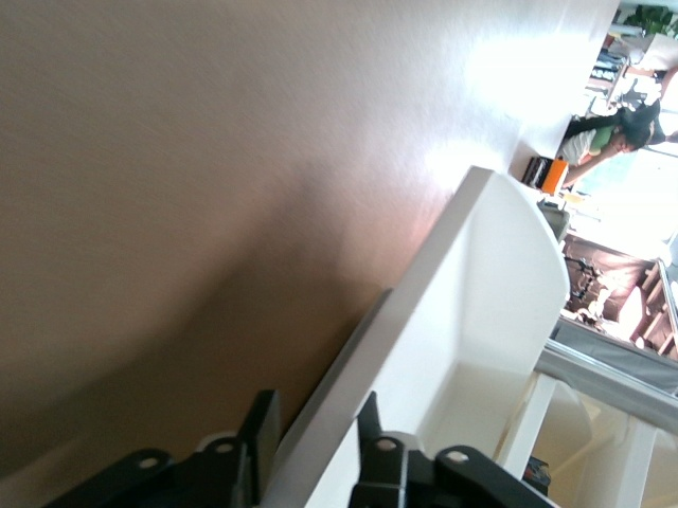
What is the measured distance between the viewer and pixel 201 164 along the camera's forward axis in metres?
0.145

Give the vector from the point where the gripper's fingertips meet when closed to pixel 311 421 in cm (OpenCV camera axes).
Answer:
(0.0, -0.5, -2.1)

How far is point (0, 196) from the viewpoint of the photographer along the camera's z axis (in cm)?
9.8

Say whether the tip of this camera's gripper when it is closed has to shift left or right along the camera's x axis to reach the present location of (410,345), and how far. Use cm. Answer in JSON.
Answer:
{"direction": "right", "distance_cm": 4.7}

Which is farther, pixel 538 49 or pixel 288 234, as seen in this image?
pixel 538 49

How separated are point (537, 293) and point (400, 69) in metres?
0.158

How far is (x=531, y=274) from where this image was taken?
239mm

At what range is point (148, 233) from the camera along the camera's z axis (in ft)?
0.453

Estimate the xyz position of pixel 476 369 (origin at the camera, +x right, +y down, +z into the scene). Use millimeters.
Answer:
(101, 84, 309)

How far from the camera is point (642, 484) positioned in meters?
0.269

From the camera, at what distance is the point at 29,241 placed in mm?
107

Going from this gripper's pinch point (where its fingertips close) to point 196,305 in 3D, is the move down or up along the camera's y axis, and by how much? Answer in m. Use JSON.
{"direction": "up", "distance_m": 0.043}

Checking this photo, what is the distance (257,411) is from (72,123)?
10.4 cm

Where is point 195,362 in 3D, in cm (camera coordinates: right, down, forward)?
(-6.7, 4.7, 18.6)

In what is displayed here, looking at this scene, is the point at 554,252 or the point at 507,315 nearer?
the point at 554,252

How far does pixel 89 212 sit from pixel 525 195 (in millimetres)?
186

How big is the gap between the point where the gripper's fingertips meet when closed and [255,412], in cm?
3.2

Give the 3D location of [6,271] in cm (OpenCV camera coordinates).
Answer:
(-8.7, 0.3, 10.6)

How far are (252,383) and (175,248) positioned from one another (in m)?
0.117

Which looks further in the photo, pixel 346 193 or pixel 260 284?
pixel 346 193

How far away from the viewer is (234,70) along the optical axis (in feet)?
0.465

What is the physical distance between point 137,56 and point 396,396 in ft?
0.638

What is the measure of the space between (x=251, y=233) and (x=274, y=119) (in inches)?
1.98

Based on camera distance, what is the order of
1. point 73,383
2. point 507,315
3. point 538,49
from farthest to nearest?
point 538,49, point 507,315, point 73,383

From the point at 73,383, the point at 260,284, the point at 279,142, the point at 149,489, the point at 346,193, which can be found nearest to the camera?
the point at 149,489

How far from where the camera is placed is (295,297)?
0.790ft

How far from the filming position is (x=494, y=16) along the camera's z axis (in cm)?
34.1
